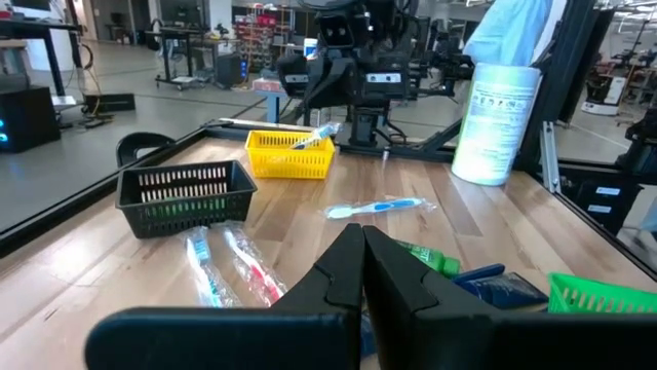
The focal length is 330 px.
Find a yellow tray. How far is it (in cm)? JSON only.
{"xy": [277, 160], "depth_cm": 56.9}
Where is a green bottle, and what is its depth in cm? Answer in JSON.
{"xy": [446, 265], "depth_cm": 36.0}
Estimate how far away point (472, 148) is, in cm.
62.7
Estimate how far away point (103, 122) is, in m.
3.73
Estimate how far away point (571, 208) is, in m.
0.57
